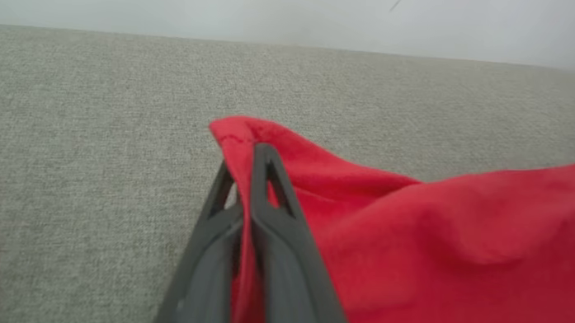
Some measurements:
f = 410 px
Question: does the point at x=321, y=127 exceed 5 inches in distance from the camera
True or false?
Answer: true

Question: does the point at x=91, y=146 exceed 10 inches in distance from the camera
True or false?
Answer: false

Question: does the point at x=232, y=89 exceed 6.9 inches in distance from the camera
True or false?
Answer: true

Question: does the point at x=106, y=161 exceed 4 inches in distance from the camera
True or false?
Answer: true

